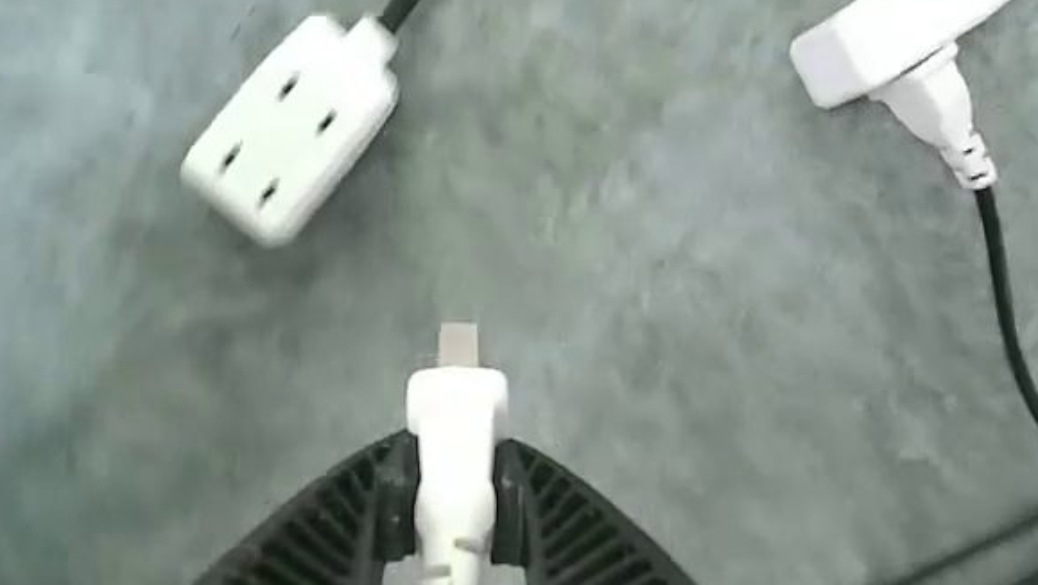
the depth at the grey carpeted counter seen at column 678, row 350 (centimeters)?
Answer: The grey carpeted counter seen at column 678, row 350 sits about 22.6 cm away.
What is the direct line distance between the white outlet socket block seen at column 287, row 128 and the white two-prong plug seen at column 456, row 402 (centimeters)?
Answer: About 10.0 cm.
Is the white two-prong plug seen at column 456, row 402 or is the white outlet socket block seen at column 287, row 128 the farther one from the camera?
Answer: It's the white outlet socket block.
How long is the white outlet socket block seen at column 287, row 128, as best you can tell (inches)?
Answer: close to 2.3 in
